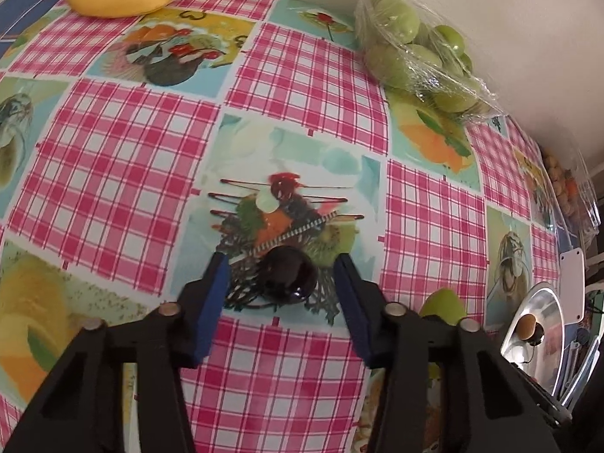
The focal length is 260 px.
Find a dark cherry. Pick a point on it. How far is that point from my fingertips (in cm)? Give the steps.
Where the fingertips would meet: pixel (278, 261), depth ≈ 13.1 cm
Dark cherry: pixel (286, 274), depth ≈ 11.9 cm
Forward = object depth − fingertip depth = 11.9 − 13.1 = -1.2 cm
Right of the fingertips ≈ 0.3 cm
Down from the fingertips ≈ 0.3 cm
Straight-line distance = √(forward² + right² + down²) = √((-1.2)² + 0.3² + 0.3²) = 1.3 cm
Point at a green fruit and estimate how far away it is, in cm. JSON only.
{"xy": [444, 303], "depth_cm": 11.9}
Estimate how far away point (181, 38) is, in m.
0.188
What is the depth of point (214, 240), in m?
0.138
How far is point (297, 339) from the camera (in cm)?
12.8
